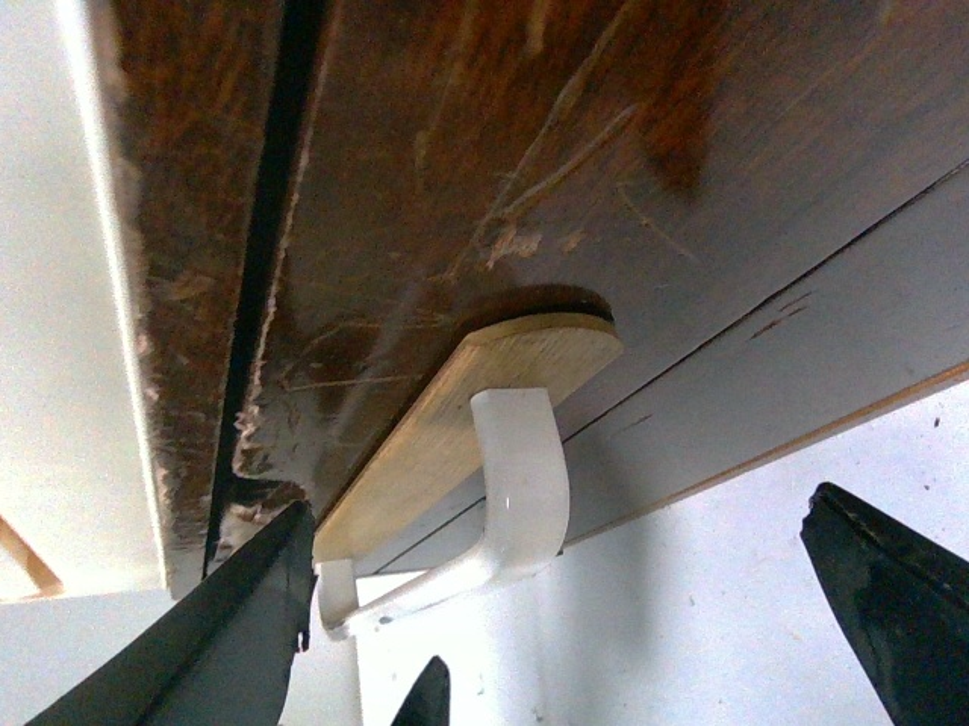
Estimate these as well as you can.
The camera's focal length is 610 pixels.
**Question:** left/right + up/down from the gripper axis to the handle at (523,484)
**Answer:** Move the gripper 0.002 m left and 0.008 m up.

